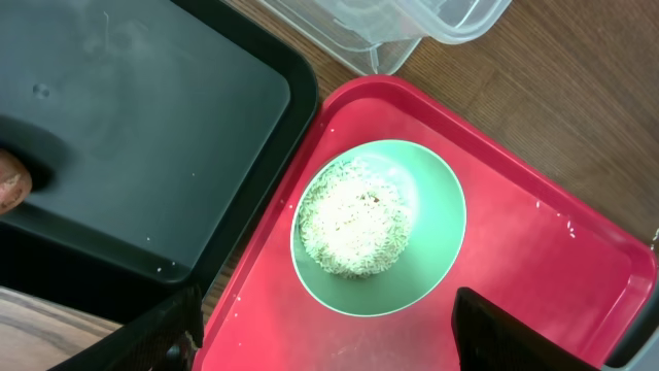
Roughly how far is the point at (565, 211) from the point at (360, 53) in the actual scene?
approximately 24 cm
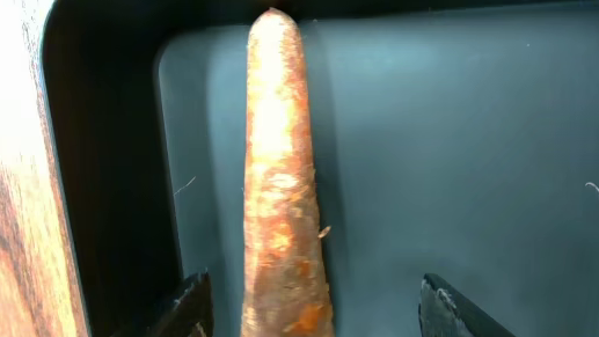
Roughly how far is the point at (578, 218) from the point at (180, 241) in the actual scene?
approximately 15 cm
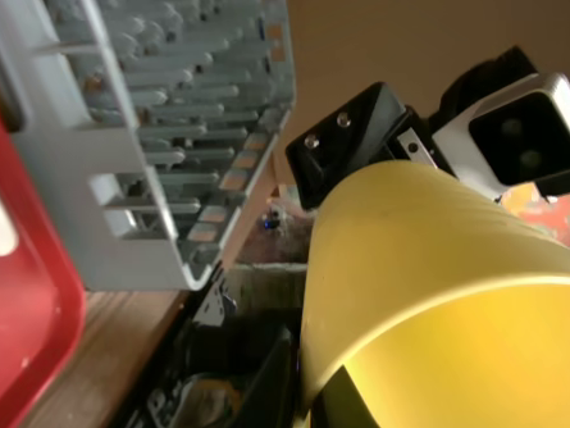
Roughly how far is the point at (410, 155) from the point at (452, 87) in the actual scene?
approximately 9 cm
